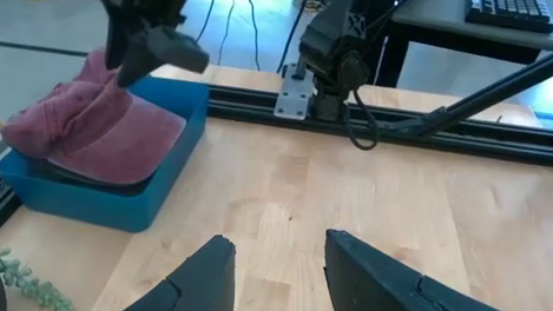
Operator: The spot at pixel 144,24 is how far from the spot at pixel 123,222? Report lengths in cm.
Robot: Approximately 21.5 cm.
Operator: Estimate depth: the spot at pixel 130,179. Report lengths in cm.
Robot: Approximately 41.7 cm.
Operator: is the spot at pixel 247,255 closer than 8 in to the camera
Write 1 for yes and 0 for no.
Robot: 0
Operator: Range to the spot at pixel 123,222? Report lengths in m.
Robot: Approximately 0.418 m.
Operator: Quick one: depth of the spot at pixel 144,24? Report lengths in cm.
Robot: Approximately 36.4 cm.
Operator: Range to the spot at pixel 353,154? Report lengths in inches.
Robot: Approximately 22.9 in.
